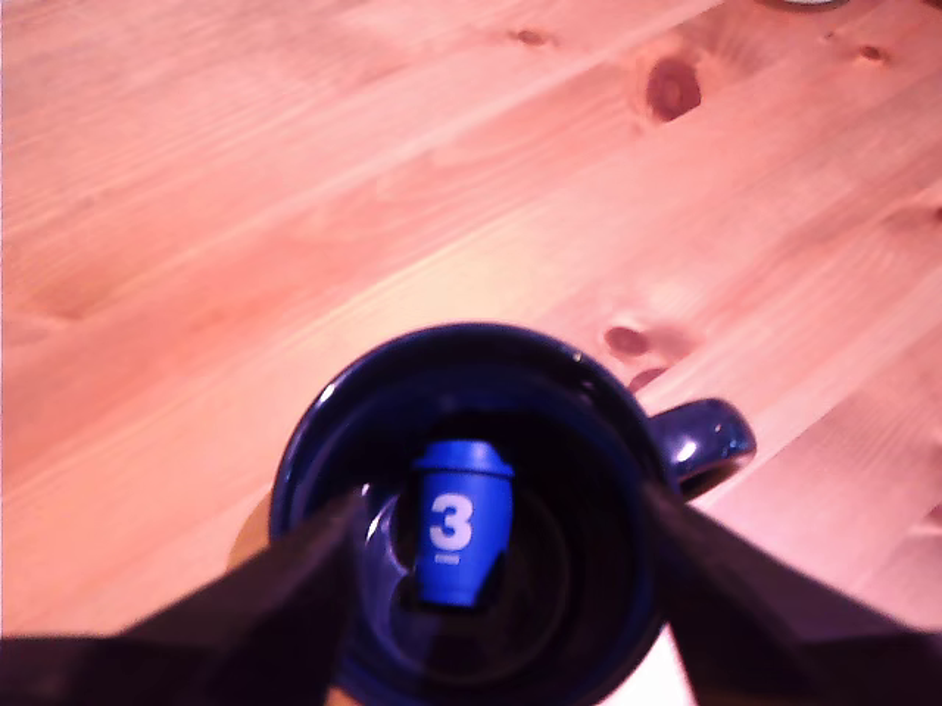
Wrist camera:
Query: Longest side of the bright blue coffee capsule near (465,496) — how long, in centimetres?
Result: 4 cm.
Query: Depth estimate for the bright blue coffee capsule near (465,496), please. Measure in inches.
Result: 7 in.
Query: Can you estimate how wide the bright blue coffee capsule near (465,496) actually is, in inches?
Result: 1 in.
